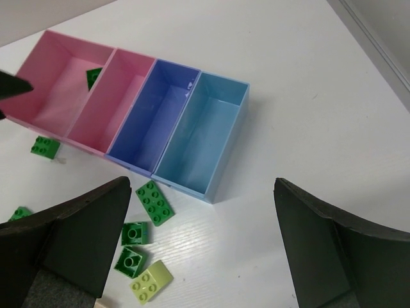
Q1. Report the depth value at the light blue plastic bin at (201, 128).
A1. 16.1 inches.

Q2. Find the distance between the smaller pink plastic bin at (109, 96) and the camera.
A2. The depth is 16.2 inches.

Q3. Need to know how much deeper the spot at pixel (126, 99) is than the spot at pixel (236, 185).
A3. 2.7 inches, approximately.

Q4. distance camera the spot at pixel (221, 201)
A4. That's 14.6 inches.

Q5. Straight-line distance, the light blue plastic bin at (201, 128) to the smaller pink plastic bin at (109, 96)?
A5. It comes to 6.4 inches.

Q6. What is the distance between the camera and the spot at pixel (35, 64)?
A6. Looks like 16.9 inches.

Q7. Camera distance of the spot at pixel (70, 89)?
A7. 18.4 inches from the camera.

